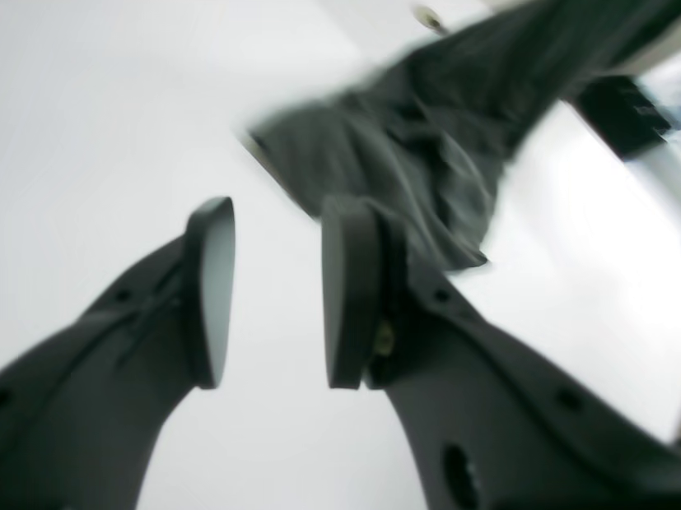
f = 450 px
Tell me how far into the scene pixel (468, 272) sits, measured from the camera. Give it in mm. About 456 millimetres.
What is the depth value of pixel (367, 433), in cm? Depth: 32.1 centimetres.
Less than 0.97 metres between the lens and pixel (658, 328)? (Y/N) Y
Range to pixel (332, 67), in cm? 52.7 centimetres, roughly.
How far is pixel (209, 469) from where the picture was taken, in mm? It's roughly 260 millimetres from the lens.
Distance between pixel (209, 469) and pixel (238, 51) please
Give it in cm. They're about 39.7 centimetres apart.
